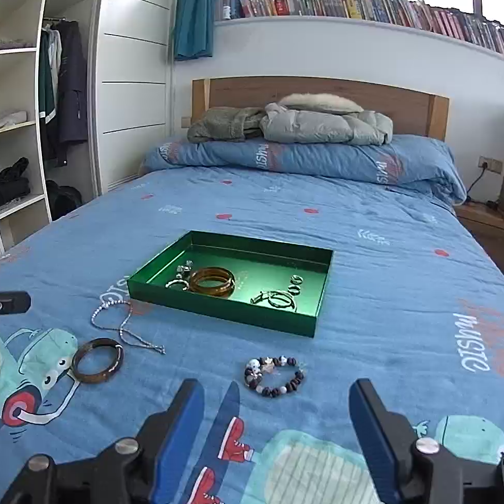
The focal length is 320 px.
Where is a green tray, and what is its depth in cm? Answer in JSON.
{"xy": [225, 314], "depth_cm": 44.3}
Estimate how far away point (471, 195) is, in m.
1.652
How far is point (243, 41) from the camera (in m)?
1.497
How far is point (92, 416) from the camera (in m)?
0.299
